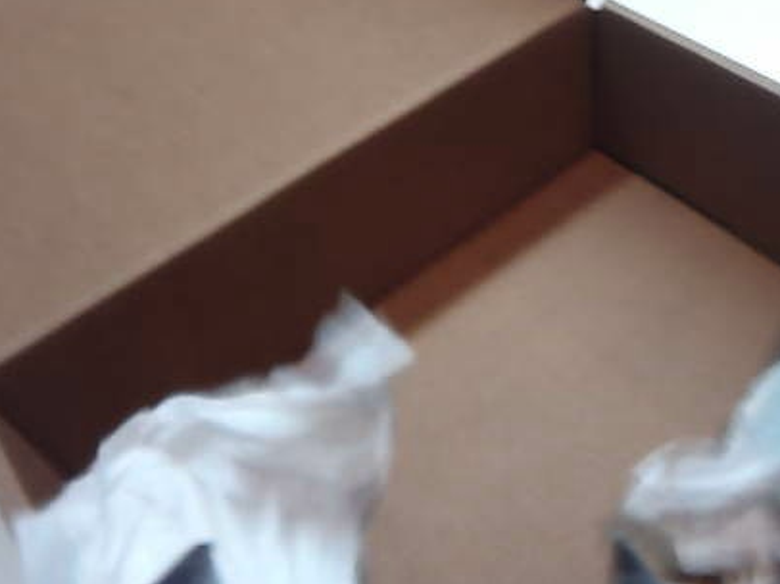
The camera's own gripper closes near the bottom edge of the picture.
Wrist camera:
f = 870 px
How far must the arm move sideways so the gripper is aligned with the box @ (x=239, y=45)? Round it. -> 0.07 metres to the left.
How far must I push the gripper forward so the fingertips line up with the box? Round it. -> Approximately 0.20 metres.
